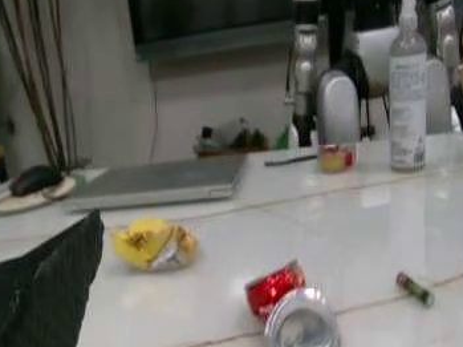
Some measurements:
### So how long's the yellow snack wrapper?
I'd say 4.0 inches.

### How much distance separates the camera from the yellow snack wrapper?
About 20.4 inches.

